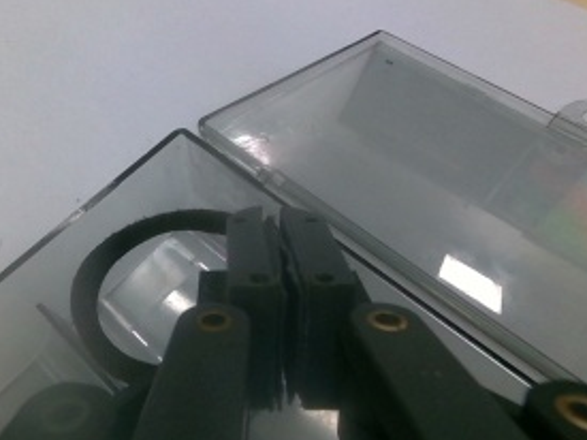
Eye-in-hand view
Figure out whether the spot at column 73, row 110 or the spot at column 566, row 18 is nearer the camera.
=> The spot at column 73, row 110.
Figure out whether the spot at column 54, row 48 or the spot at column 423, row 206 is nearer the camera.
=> The spot at column 423, row 206.
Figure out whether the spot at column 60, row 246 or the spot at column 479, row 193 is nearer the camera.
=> The spot at column 60, row 246.
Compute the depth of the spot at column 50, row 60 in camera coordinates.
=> 0.197m.
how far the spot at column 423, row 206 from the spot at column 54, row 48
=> 0.176m.
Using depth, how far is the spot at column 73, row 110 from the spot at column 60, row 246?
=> 0.096m.
